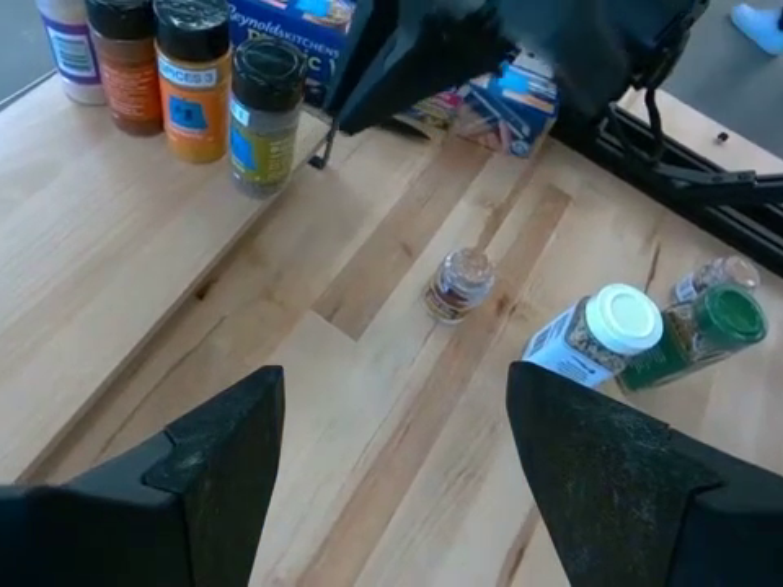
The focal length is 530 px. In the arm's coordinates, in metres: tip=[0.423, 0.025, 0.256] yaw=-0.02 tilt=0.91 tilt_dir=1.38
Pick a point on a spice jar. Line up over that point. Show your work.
Spice jar: at (606, 328)
Where the gripper would land: (277, 541)
Error right in the picture ≈ 0.188 m
Error up in the picture ≈ 0.112 m
Picture right, in the arm's axes = (cos(yaw), sin(yaw)) = (cos(-0.02), sin(-0.02)) = (1.000, -0.020)
Picture up, in the arm's axes = (-sin(yaw), cos(yaw)) = (0.020, 1.000)
Move = error right × picture right + error up × picture up = 0.188 × (1.000, -0.020) + 0.112 × (0.020, 1.000) = (0.190, 0.108) m
New position = tip + move = (0.423, 0.025) + (0.190, 0.108) = (0.613, 0.133) m
Length of the move = √(0.190² + 0.108²) = 0.219 m
Lined up to begin with (within 0.02 m)? 0.219 ≥ 0.02, so no
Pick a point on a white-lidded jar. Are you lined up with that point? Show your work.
White-lidded jar: at (80, 49)
Where the gripper would land: (277, 541)
Error right in the picture ≈ -0.161 m
Error up in the picture ≈ 0.287 m
Picture right, in the arm's axes = (cos(yaw), sin(yaw)) = (cos(-0.02), sin(-0.02)) = (1.000, -0.020)
Picture up, in the arm's axes = (-sin(yaw), cos(yaw)) = (0.020, 1.000)
Move = error right × picture right + error up × picture up = -0.161 × (1.000, -0.020) + 0.287 × (0.020, 1.000) = (-0.155, 0.290) m
New position = tip + move = (0.423, 0.025) + (-0.155, 0.290) = (0.268, 0.315) m
Length of the move = √((-0.155)² + 0.290²) = 0.329 m
Lined up (within 0.02 m)? 0.329 ≥ 0.02, so no
